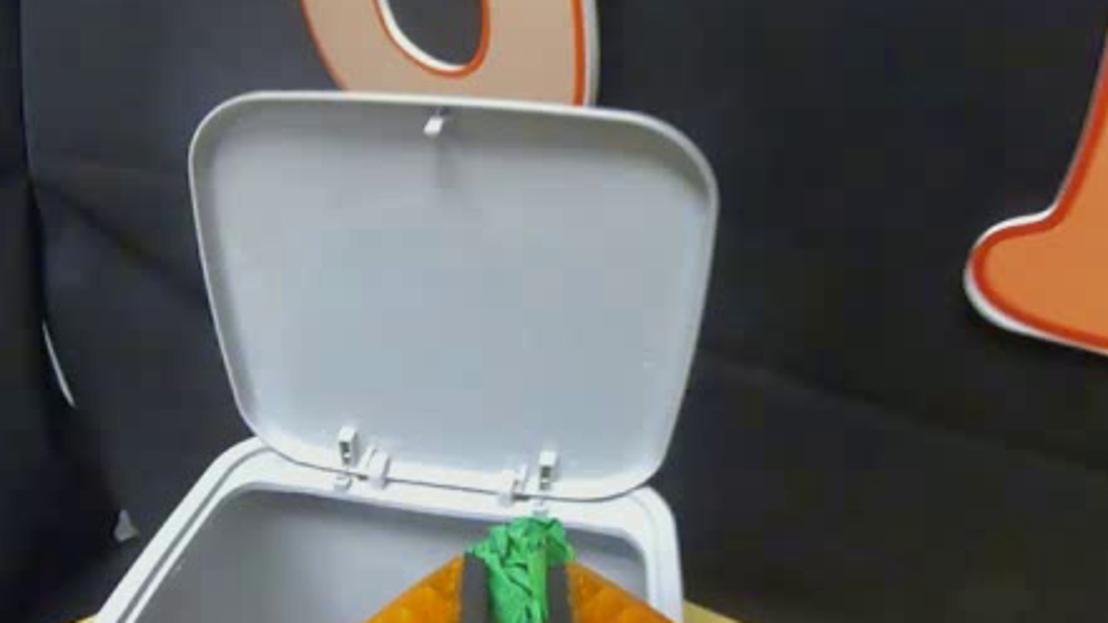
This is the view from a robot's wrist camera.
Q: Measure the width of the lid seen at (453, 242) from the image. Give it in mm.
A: 187 millimeters, roughly.
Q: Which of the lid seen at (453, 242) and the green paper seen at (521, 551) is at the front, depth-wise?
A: The closer one is the green paper.
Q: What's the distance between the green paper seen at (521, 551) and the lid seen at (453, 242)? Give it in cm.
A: Somewhere around 16.1 centimeters.
